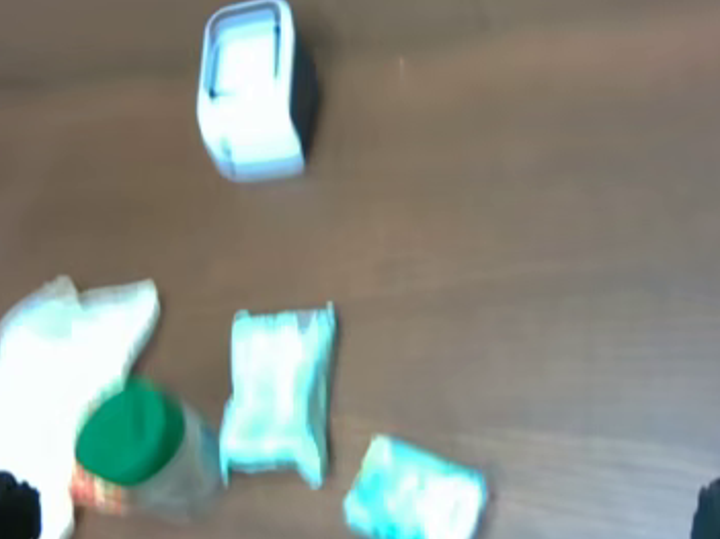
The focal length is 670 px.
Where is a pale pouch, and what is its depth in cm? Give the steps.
Pixel: (275, 412)
Endpoints: (233, 391), (327, 396)
Apparent span = sqrt((327 - 233)^2 + (396 - 391)^2) = 94 px
Real span ≈ 6.7 cm
Distance from the camera = focal length * real span / apparent span = 670 * 6.7 / 94 = 47.8 cm
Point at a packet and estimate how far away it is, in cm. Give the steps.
Pixel: (417, 496)
Endpoints: (357, 476), (475, 530)
Apparent span = sqrt((475 - 357)^2 + (530 - 476)^2) = 130 px
Real span ≈ 7.4 cm
Distance from the camera = focal length * real span / apparent span = 670 * 7.4 / 130 = 38.1 cm
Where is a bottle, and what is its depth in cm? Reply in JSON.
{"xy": [148, 445], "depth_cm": 39.3}
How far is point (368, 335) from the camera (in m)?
0.480
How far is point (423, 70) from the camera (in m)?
0.605
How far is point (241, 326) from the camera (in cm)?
49.6
